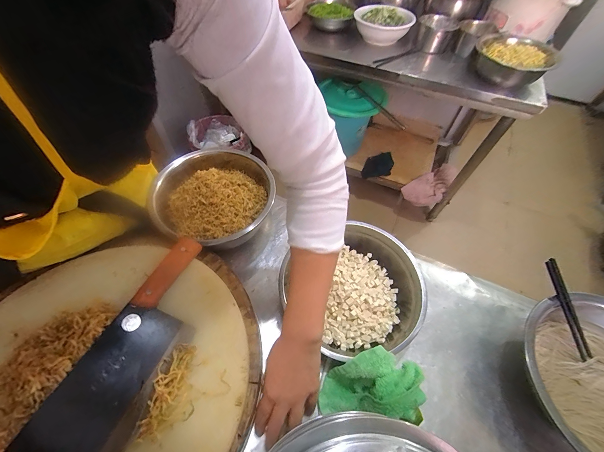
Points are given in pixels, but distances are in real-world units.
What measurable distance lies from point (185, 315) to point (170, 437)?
0.132 meters

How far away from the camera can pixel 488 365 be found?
443 millimetres

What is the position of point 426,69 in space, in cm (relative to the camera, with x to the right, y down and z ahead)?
(53.7, -67.3, 114.3)

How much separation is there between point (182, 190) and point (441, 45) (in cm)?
116.6

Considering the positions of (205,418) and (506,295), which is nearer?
(205,418)

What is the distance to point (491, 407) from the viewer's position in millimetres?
414

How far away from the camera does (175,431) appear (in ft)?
0.977

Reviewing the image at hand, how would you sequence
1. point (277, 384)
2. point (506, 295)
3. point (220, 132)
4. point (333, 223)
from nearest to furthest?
point (333, 223)
point (277, 384)
point (506, 295)
point (220, 132)

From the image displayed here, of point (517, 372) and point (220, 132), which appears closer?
point (517, 372)

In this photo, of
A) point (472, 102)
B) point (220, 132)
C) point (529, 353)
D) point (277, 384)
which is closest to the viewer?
point (277, 384)

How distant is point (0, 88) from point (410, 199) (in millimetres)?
1479

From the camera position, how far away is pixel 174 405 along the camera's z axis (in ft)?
1.014

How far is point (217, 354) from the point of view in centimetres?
34.2

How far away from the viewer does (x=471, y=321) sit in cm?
48.4

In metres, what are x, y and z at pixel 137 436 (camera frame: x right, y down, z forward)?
(-0.180, 0.232, 0.292)

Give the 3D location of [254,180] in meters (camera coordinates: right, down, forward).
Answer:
(-0.106, -0.102, 0.594)

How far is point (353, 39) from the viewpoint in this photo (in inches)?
48.23

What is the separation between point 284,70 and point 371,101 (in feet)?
3.999

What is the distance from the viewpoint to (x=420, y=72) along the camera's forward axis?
1.152m

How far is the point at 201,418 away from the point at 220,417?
2.1cm

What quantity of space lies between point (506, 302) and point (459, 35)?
3.355 feet

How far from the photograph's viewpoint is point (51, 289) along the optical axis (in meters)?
0.387
